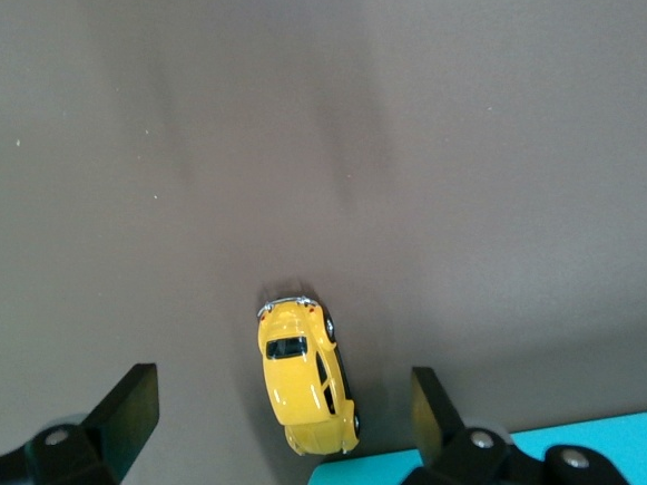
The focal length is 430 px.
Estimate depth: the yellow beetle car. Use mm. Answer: ~253 millimeters.
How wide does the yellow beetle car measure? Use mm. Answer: ~49 millimeters.
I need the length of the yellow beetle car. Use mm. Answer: ~101 millimeters.
